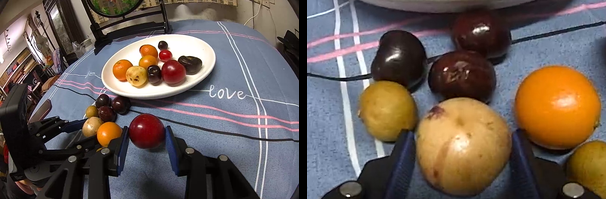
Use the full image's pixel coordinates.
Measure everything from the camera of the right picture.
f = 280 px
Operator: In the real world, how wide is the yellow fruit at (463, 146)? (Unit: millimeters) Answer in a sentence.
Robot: The estimated width of the yellow fruit at (463, 146) is 38mm.
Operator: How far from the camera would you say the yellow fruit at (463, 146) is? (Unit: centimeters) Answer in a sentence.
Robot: Seen from the camera, the yellow fruit at (463, 146) lies at a depth of 10.1cm.
